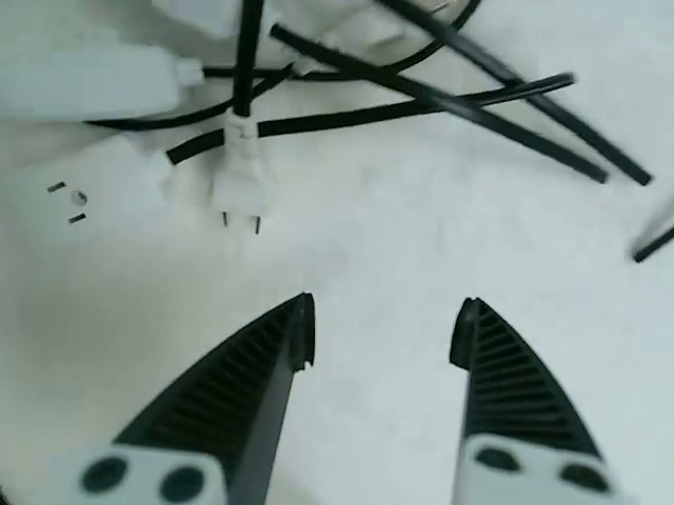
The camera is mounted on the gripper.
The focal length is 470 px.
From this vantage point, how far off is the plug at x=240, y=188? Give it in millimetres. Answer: Somewhere near 162 mm.
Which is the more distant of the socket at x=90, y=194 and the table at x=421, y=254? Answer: The more distant is the table.
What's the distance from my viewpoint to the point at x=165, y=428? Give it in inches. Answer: Somewhere near 3 in.
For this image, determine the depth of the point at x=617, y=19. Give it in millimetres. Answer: 157 mm from the camera.
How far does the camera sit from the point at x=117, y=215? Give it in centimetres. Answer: It's 16 cm away.
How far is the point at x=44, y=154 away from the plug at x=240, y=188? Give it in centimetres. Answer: That's roughly 8 cm.
